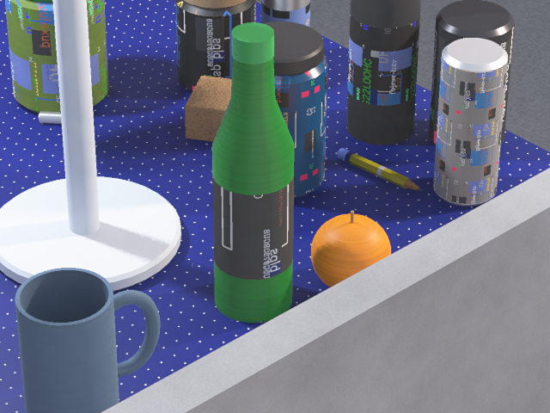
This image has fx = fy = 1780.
How far is the bottle @ [253, 188] from where the picture was taken? (in meters) Just the number.
1.28
How far do you reckon the mug @ [76, 348] is from the bottle @ [253, 188]? (in meters) Just the number.
0.18
Compute the depth of the point at [49, 8] in camera coordinates. (in meters) Just the number.
1.54
The pencil @ [376, 169] is how far from the camera? (in meters) Just the number.
1.52
What is the distance between the camera and the point at [51, 326]? (in meters) Just the number.
1.18
